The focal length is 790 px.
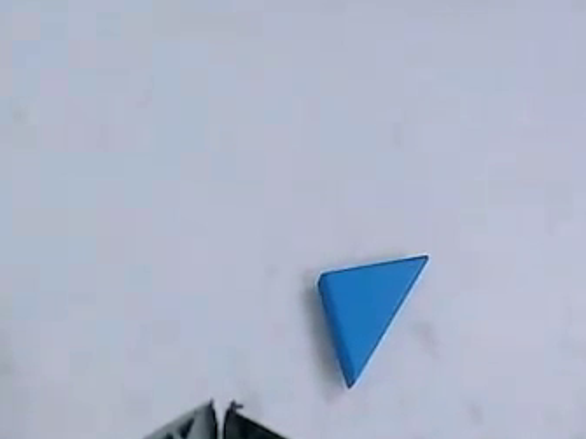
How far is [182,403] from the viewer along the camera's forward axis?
0.207 metres

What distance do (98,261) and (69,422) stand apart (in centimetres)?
4.6

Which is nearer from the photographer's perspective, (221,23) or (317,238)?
(317,238)

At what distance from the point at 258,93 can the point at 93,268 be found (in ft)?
0.259

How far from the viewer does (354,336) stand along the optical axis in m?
0.216

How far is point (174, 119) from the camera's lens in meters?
0.248

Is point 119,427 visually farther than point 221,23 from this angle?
No

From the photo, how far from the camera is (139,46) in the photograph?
0.845 ft

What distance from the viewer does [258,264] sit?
0.230m

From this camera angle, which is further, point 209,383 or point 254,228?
point 254,228

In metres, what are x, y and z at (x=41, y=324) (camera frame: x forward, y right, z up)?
(0.211, -0.068, -0.028)

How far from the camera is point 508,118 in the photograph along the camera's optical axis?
26.9 cm

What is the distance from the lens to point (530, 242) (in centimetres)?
24.9

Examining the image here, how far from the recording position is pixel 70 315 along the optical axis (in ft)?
0.700

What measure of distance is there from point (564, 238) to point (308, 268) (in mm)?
83

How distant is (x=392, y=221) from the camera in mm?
244

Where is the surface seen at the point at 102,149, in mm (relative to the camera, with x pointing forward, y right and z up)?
(239, -57, 21)

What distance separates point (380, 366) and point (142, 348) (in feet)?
0.220

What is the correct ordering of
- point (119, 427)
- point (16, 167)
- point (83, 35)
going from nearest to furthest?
point (119, 427)
point (16, 167)
point (83, 35)

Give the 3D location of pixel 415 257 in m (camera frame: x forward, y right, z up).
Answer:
(0.233, 0.036, -0.011)

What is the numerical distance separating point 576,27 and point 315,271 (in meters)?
0.138

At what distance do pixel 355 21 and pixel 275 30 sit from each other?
0.093 ft

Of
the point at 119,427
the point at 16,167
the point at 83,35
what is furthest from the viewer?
the point at 83,35
